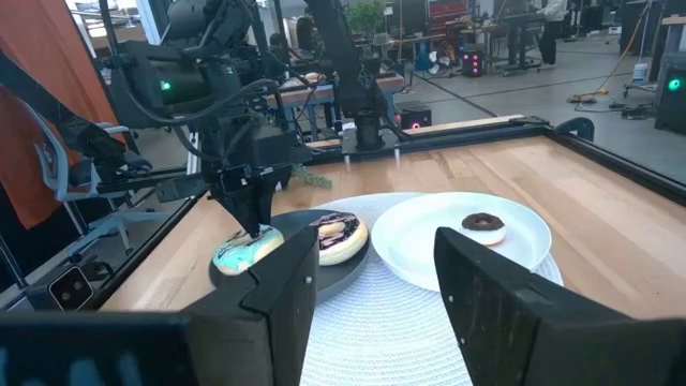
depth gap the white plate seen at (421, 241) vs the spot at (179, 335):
39.2 centimetres
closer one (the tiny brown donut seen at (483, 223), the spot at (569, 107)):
The tiny brown donut seen at (483, 223)
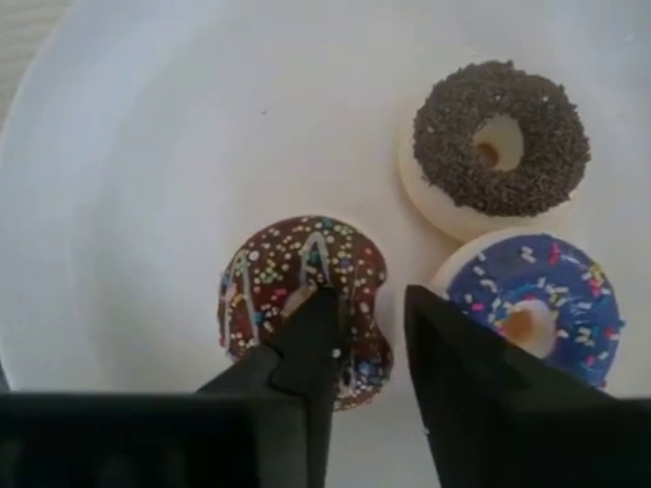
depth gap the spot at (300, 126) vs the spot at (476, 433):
6.0 centimetres
